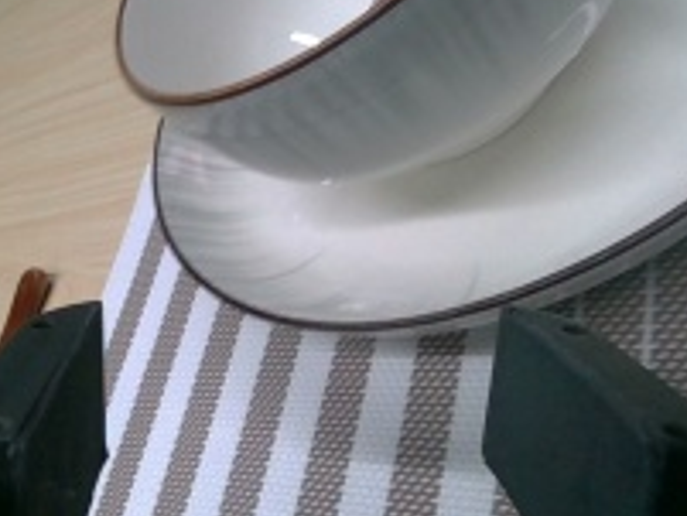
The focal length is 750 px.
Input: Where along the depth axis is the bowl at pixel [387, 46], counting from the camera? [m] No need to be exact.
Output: It's 0.12 m away.
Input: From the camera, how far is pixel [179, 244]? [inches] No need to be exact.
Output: 7 in or so.
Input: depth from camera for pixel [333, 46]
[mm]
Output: Pixel [333, 46] sits about 121 mm away.
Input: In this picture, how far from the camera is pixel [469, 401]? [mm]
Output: About 161 mm.
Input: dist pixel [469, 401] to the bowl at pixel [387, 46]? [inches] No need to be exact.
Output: About 3 in.
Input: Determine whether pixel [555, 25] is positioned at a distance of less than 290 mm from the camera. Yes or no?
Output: yes
